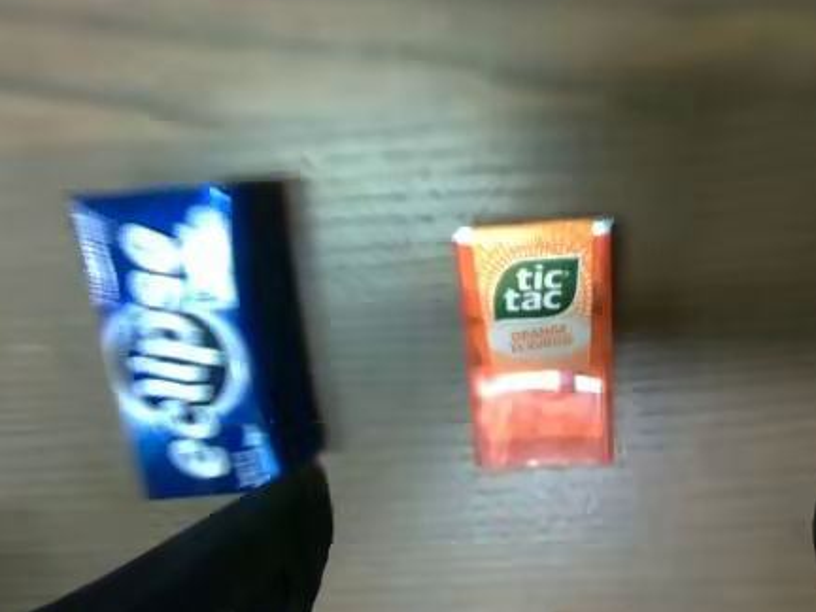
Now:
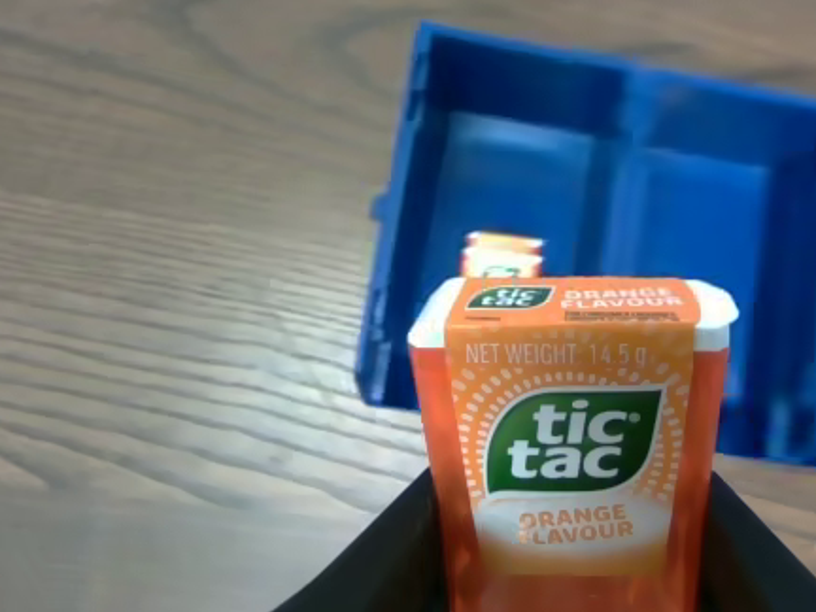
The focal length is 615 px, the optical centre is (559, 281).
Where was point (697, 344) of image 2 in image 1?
moved
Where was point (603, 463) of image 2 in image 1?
moved
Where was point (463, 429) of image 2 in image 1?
moved
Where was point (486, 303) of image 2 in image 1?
moved
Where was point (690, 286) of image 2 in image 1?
moved
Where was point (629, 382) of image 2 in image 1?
moved
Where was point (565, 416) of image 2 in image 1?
moved
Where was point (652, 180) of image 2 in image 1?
out of view
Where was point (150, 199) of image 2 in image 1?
out of view
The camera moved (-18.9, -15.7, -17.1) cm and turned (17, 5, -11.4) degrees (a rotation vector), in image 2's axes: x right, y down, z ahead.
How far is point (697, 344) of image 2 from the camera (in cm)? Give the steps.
Same point in image 1: it moved, so can't triangulate
Estimated depth ≈ 6.9 cm
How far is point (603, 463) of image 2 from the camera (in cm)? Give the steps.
Same point in image 1: it moved, so can't triangulate
Estimated depth ≈ 7.4 cm
